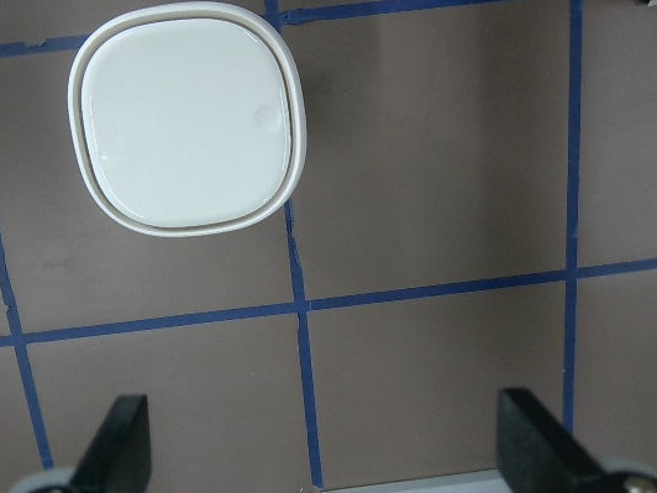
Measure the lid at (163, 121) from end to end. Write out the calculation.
True size ~ 13.0 cm
Opposite edges: (72, 132), (302, 105)
Apparent size = sqrt((302 - 72)**2 + (132 - 105)**2) = 232 px
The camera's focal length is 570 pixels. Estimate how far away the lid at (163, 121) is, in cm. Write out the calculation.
Distance = focal length * true size / apparent size = 570 * 13.0 / 232 = 31.9 cm
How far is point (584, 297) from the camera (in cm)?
50.9
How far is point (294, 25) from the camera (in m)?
0.44
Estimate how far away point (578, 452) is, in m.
0.11
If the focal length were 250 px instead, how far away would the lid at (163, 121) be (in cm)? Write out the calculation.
Distance = focal length * true size / apparent size = 250 * 13.0 / 232 = 14.0 cm
